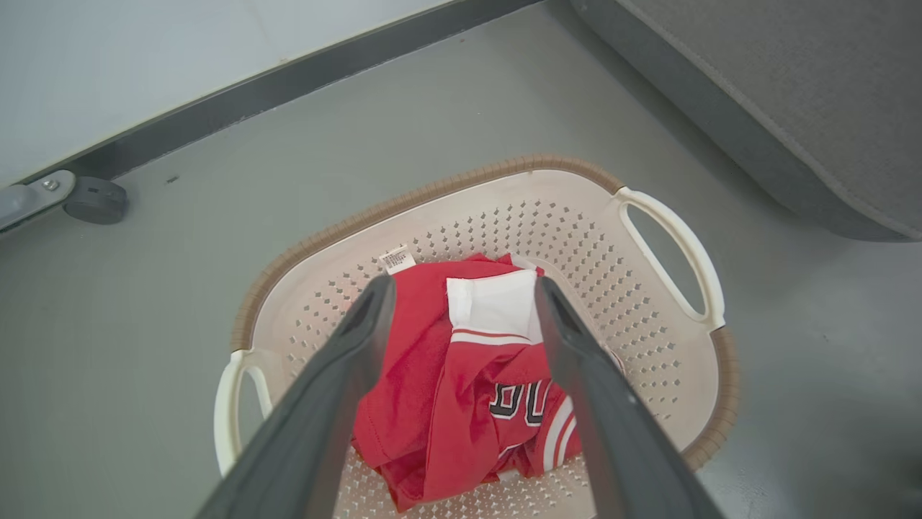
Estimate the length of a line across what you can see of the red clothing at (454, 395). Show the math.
Actual size ≈ 17.5 cm
Endpoints: (419, 265), (478, 483)
Apparent size = √((478 − 419)² + (483 − 265)²) = 226 px
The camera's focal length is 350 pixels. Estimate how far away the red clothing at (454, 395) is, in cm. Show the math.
Depth = focal length × actual size / apparent size = 350 × 17.5 / 226 = 27.1 cm
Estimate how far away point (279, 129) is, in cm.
44.7
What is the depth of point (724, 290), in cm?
37.6
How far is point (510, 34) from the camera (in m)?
0.510
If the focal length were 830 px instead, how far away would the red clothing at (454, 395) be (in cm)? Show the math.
Depth = focal length × actual size / apparent size = 830 × 17.5 / 226 = 64.3 cm
